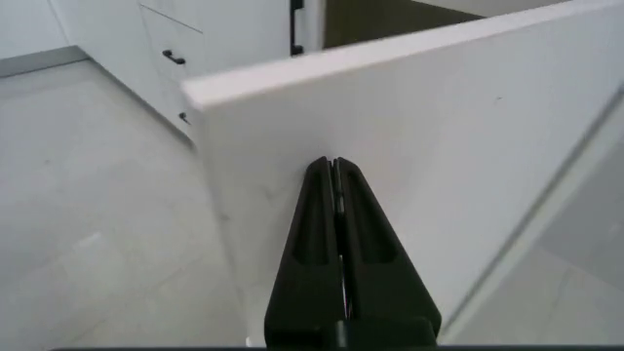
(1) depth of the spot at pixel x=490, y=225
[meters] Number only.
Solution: 0.266
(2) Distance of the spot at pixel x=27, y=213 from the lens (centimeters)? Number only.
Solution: 101.5
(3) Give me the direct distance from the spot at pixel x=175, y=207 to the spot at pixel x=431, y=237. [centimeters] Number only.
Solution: 95.7
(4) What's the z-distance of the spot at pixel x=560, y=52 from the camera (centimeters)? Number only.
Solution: 16.2
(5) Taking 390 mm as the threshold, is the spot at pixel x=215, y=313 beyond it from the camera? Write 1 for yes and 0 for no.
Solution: 1
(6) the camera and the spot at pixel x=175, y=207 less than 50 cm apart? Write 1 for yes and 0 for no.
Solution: 0
